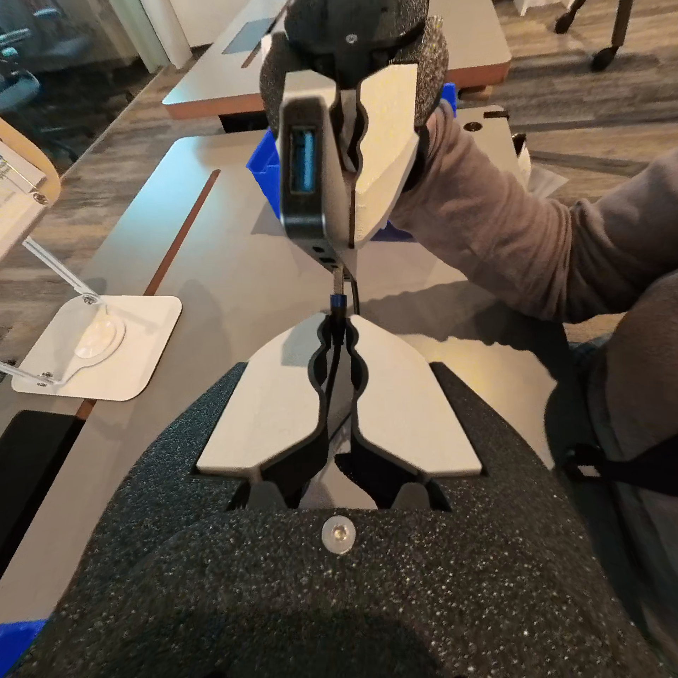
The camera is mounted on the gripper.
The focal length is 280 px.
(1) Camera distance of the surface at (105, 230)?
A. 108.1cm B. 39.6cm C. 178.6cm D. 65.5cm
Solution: C.
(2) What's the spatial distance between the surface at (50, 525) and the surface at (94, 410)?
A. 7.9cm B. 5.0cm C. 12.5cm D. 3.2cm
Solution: C.
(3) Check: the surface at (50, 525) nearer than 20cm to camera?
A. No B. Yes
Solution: A.
